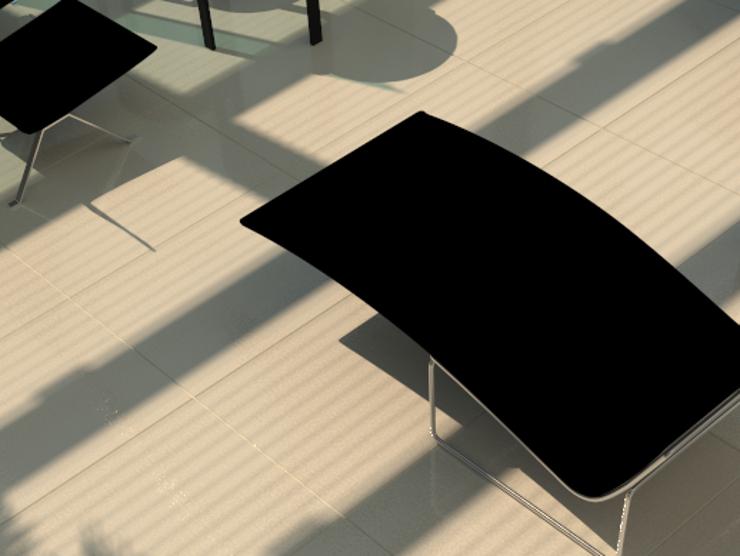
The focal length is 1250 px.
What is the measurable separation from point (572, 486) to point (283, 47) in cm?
329

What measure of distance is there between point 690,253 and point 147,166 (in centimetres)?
237

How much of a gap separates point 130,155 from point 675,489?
9.72ft

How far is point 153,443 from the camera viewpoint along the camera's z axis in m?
4.43

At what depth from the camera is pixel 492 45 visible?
6.33 metres

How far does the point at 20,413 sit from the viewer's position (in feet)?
15.1

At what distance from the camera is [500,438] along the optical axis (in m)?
4.36

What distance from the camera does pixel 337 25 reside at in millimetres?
6570

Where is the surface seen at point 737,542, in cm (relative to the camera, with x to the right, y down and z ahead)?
(118, 83, 394)

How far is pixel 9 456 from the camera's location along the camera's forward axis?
14.5ft

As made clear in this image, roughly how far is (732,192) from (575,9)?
1571 mm

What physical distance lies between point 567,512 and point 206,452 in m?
1.28

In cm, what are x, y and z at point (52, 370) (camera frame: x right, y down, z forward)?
(-121, 35, 476)

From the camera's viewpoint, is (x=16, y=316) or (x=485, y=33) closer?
(x=16, y=316)

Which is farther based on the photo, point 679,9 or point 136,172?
point 679,9

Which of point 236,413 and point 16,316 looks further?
point 16,316

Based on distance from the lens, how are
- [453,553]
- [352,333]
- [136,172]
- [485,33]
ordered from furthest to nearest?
[485,33], [136,172], [352,333], [453,553]

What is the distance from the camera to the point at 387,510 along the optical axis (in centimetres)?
412

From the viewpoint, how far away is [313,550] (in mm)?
4009

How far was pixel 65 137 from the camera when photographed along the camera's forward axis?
5974 mm

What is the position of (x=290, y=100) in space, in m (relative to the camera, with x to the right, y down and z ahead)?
(-0.37, -0.79, 6.08)

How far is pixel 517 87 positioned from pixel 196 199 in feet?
5.17

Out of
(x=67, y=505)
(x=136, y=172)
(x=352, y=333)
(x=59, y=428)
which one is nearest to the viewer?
(x=67, y=505)
